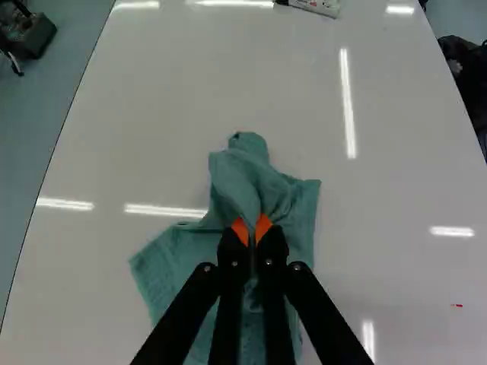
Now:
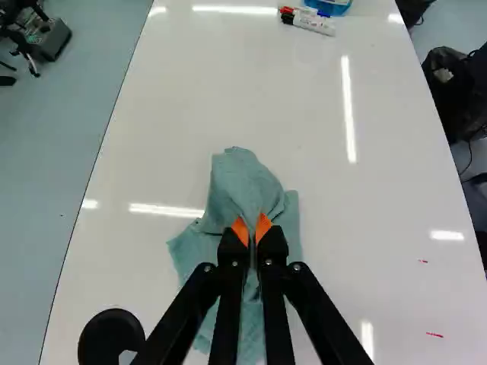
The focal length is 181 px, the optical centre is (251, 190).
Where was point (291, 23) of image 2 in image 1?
[286, 3]
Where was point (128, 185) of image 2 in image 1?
[80, 212]
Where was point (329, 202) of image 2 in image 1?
[338, 230]
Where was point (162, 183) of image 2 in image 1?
[123, 208]
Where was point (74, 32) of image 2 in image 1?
[59, 27]
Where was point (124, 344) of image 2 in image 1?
out of view
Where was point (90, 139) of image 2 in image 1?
hidden
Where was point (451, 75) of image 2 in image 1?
[460, 67]
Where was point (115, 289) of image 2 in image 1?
[64, 349]
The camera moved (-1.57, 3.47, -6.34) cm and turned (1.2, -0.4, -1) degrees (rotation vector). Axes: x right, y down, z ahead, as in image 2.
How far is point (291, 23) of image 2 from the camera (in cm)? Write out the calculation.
Match in image 1: (286, 3)
Lens distortion: too large to triangulate
Depth ≈ 39.5 cm
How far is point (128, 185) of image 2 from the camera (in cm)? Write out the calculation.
Match in image 1: (80, 212)
Lens distortion: small
Without the rotation = (80, 212) rotated by (-1.2, 0.4, 1) degrees = (82, 213)
Shift in x = 82 − 128 = -46 px
Pixels from centre = 82 − 251 = -169 px
Depth = (focal length × move right − pixels from centre × move ahead) ÷ shift = (181 × (-1.57) − (-169) × (-6.34)) ÷ (-46) = (-284.17 − 1071.46) ÷ (-46) = -1355.63 ÷ (-46) = 29.5 cm
